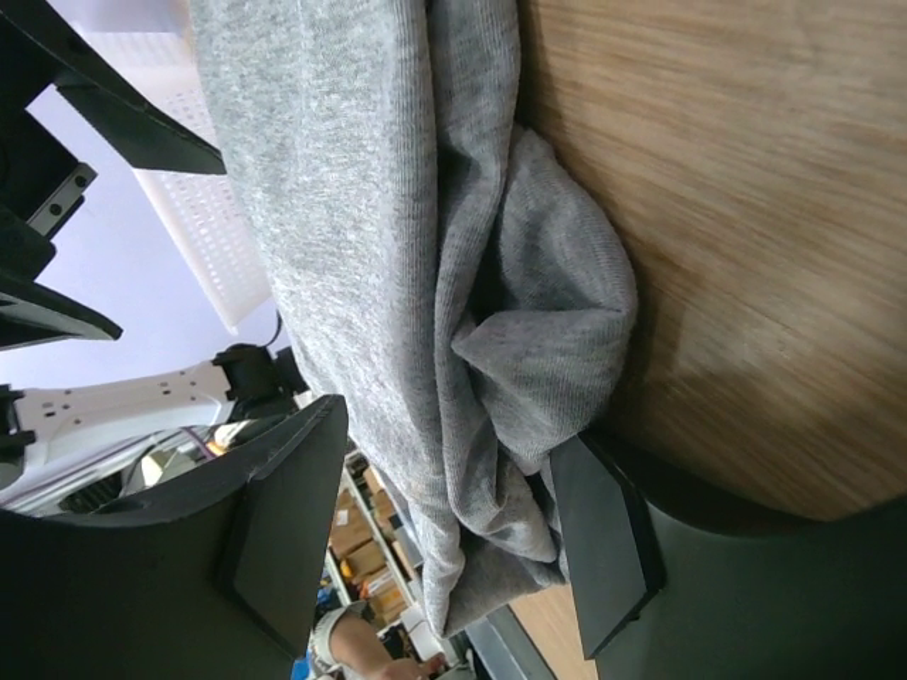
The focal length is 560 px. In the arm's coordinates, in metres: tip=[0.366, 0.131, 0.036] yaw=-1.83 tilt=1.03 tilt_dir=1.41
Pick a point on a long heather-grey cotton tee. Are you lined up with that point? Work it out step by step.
Long heather-grey cotton tee: at (451, 279)
Spot straight below the gripper: (445, 406)
Gap right in the image ~ 0.000 m
Gap up in the image ~ 0.049 m
Image right, in the arm's axes = (cos(yaw), sin(yaw)) = (cos(-1.83), sin(-1.83)) = (-0.256, -0.967)
Image up, in the arm's axes = (-sin(yaw), cos(yaw)) = (0.967, -0.256)
Move = gap right * image right + gap up * image up = 0.000 * (-0.256, -0.967) + 0.049 * (0.967, -0.256) = (0.047, -0.013) m
New position = tip + move = (0.366, 0.131) + (0.047, -0.013) = (0.413, 0.118) m
Distance to move = sqrt(0.047**2 + (-0.013)**2) = 0.049 m
Lined up (within 0.02 m)? 0.049 >= 0.02, so no
